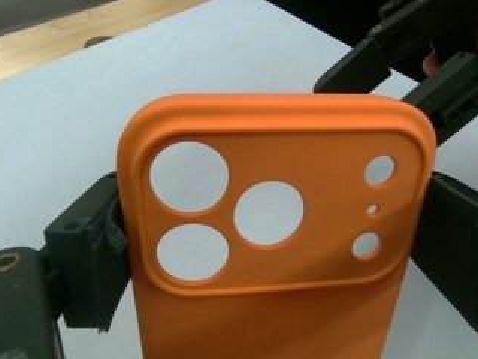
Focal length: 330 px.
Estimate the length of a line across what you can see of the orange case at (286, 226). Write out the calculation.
Physical size: about 6.8 cm
Edges: (126, 226), (416, 226)
Size in the image = 416 - 126 = 290 px
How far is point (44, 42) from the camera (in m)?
0.386
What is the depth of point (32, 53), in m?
0.371
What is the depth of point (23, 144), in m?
0.270
